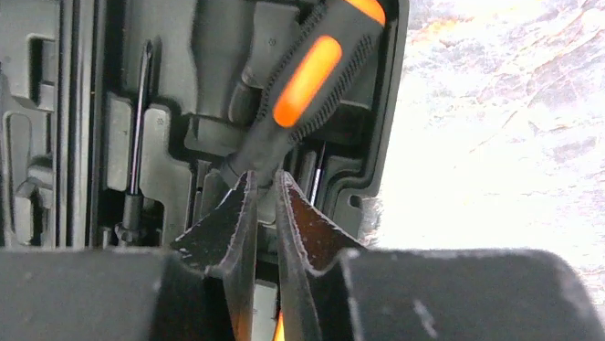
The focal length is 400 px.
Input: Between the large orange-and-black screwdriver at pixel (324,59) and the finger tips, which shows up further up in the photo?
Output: The large orange-and-black screwdriver at pixel (324,59).
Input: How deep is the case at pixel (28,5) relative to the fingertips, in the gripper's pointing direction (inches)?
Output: ~3.4 in.
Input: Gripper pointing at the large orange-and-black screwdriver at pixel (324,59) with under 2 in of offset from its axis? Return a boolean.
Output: True
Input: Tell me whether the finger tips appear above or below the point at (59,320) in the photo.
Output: Above.
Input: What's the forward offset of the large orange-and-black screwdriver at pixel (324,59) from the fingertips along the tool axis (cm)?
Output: ~4.5 cm.
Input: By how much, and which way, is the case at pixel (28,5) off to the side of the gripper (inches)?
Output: 4.6 in left.
